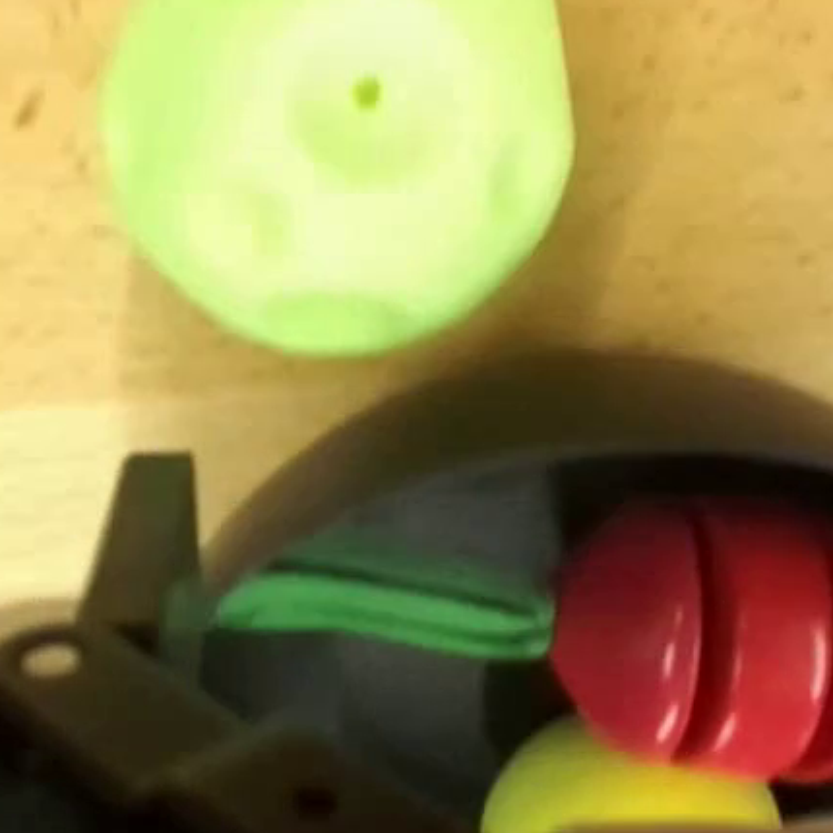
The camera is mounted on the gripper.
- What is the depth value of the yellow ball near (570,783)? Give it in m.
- 0.252 m
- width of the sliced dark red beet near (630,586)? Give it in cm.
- 2.5 cm
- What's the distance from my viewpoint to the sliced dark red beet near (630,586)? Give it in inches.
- 9.2 in
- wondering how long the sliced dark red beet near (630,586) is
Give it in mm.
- 41 mm
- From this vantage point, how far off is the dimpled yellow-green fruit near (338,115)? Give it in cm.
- 17.6 cm
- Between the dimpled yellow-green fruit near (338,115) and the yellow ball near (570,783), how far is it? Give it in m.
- 0.132 m
